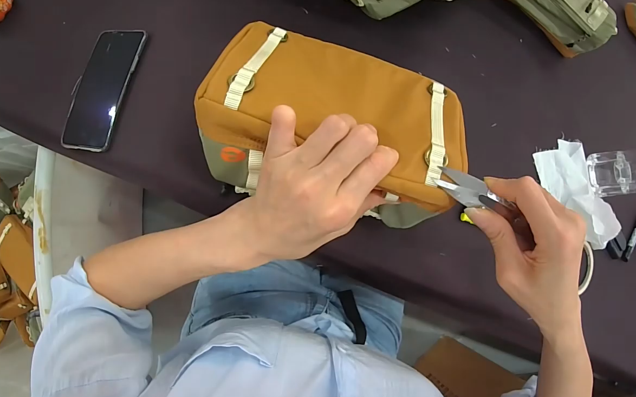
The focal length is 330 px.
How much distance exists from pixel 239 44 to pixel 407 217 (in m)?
0.207

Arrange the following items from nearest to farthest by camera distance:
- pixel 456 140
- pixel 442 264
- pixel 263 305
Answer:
pixel 456 140 < pixel 442 264 < pixel 263 305

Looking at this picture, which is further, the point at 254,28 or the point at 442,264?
the point at 442,264

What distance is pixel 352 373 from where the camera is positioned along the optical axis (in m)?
0.249

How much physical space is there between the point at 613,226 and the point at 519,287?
372 mm

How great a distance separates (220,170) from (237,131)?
0.216ft

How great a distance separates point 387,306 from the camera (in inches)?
22.64

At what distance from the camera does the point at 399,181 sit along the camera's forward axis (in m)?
0.231

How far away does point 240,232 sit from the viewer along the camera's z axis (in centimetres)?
25.2

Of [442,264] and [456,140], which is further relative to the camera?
[442,264]

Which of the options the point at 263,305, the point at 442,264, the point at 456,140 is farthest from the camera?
the point at 263,305

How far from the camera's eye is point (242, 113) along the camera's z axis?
0.696 feet

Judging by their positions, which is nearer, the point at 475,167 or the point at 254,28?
the point at 254,28

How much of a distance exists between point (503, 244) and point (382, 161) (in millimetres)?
105

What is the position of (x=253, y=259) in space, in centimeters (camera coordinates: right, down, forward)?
(-5.1, 4.7, 25.8)

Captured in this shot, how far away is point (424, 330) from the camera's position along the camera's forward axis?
44.95 inches

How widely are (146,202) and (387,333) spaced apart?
0.891 metres

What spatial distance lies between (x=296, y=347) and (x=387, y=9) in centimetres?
37.3

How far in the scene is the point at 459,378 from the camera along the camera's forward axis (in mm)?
869

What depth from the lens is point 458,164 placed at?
235 millimetres

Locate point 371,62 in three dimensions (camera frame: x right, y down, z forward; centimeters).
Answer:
(4.7, -12.4, 27.9)

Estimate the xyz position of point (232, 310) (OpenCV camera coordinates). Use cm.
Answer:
(-12.6, 16.1, 45.6)

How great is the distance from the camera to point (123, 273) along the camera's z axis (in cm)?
25.2
